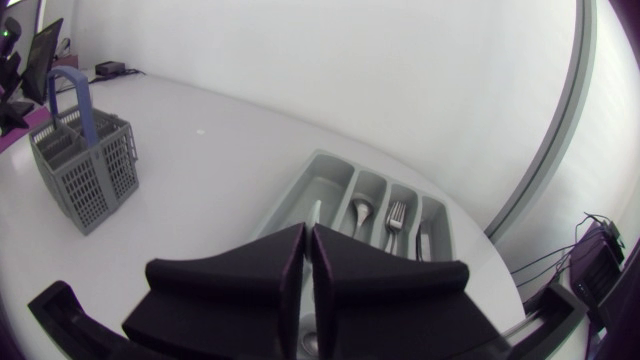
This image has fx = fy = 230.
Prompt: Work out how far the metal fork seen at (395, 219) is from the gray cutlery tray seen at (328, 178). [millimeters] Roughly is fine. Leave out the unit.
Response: 153

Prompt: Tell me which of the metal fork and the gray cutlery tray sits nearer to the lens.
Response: metal fork

